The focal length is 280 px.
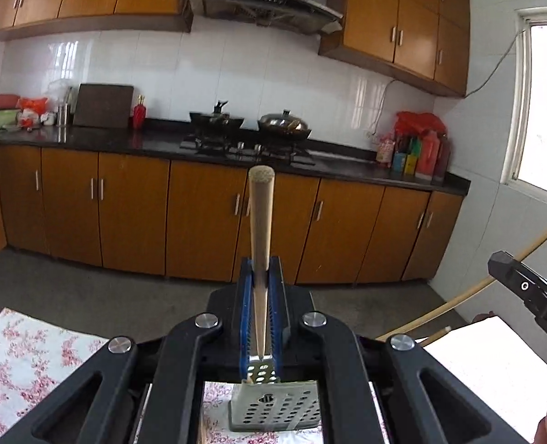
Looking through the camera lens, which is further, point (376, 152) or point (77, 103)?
point (376, 152)

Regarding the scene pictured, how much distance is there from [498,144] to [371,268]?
1.239 m

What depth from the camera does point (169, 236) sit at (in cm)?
141.4

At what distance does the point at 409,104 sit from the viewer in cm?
196.7

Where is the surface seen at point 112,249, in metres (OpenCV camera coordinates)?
(-0.886, 0.169, 1.380)

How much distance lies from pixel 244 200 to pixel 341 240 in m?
0.623

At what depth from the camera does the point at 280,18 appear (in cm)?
135.4

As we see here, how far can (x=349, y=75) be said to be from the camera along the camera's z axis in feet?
5.891

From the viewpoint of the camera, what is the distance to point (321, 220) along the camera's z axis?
60.88 inches

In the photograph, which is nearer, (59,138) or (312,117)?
(59,138)

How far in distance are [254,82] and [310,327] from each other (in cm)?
189.1

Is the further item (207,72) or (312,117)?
(312,117)

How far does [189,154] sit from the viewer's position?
126.8 cm

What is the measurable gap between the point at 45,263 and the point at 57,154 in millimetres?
713

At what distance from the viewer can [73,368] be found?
307 millimetres

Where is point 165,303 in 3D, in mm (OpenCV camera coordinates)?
(-566, 445, 1385)

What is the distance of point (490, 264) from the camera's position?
0.163 m
